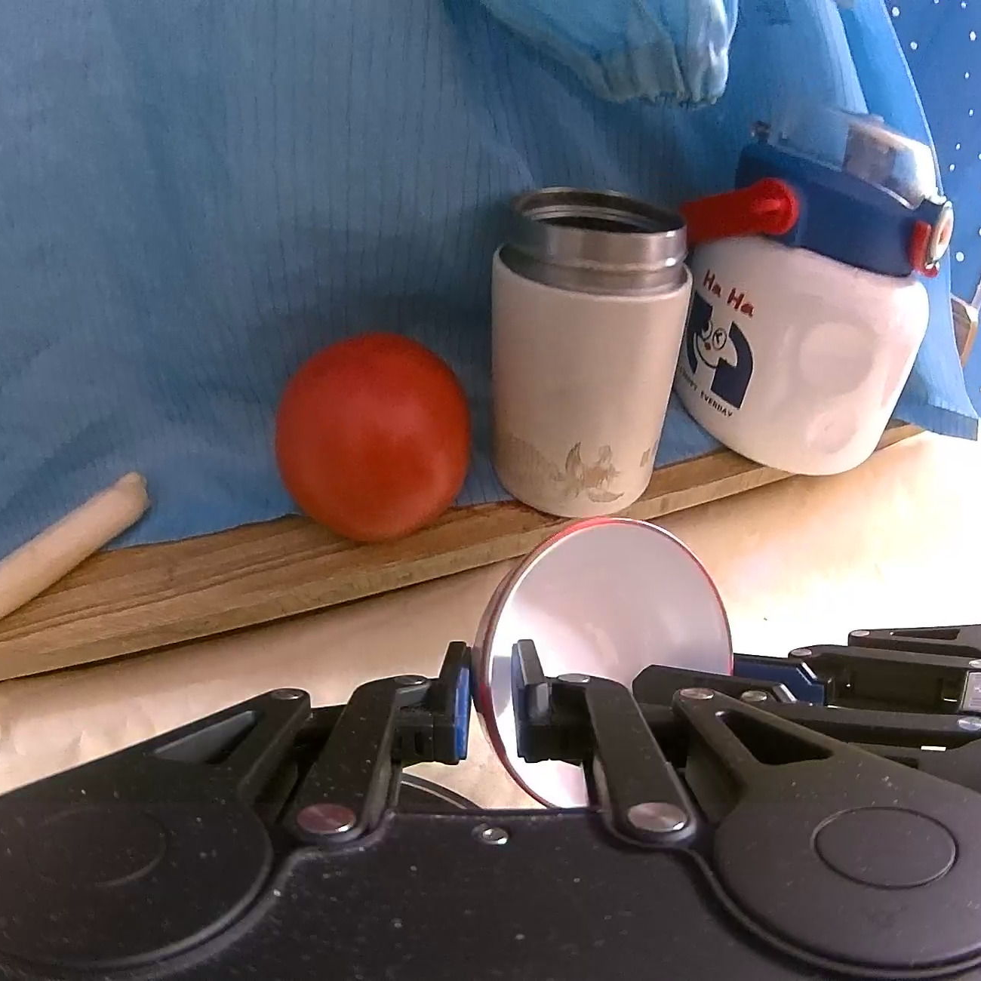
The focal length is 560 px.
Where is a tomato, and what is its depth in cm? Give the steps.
Pixel: (373, 438)
Opposite edges: (365, 333), (380, 542)
Span in pixels = √((380 − 365)² + (542 − 333)²) = 210 px
True span ≈ 7.1 cm
Depth = focal length × true span / span in pixels = 560 × 7.1 / 210 = 18.9 cm
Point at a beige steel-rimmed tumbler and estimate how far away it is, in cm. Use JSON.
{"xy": [585, 363], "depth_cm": 16.4}
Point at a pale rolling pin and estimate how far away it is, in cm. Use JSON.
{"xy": [11, 567], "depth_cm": 16.4}
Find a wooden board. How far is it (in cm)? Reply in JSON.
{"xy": [200, 574], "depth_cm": 19.1}
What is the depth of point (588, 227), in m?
0.152
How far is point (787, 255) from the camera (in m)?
0.168
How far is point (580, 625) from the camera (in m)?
0.162
